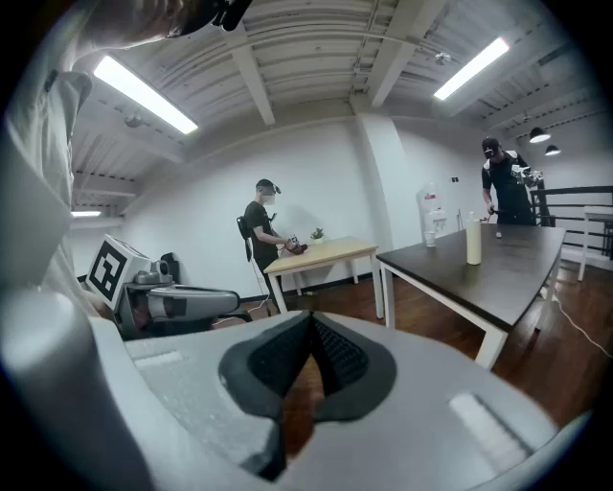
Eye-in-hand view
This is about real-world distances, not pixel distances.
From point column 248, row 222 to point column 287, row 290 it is 1.14 m.
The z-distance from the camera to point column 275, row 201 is 1.94 m.
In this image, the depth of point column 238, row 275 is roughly 2.05 m.
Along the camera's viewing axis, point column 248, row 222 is 1.43 m out.
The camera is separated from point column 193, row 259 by 2.04 m.
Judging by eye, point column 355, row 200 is 1.90 m from the camera.
